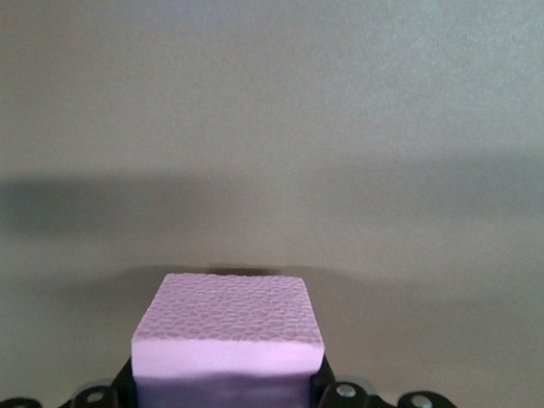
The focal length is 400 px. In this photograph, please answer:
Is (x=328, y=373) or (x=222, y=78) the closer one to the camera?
(x=328, y=373)

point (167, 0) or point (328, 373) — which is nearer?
point (328, 373)

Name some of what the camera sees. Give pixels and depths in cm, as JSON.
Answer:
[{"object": "worktop", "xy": [255, 108], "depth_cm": 19.1}, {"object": "lilac-pink block", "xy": [229, 332], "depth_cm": 12.5}]

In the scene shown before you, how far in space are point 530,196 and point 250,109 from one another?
140 mm

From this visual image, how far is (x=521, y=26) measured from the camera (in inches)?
7.11

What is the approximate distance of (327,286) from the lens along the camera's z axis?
0.681 ft

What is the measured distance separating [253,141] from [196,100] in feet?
0.11

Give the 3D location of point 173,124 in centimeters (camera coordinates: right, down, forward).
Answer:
(-4.8, -3.8, 19.4)

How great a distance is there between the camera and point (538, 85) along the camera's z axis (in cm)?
18.5

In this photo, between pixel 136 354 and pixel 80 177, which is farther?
pixel 80 177

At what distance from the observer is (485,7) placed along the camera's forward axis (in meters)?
0.18

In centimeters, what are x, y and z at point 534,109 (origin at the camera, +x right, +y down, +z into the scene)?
(12.0, -4.4, 18.8)

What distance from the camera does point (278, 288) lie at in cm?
16.6

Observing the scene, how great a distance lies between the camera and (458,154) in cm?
19.3

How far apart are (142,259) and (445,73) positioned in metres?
0.17

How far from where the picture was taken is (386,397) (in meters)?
0.22

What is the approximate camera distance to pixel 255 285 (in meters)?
0.17

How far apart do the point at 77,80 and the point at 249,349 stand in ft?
0.50
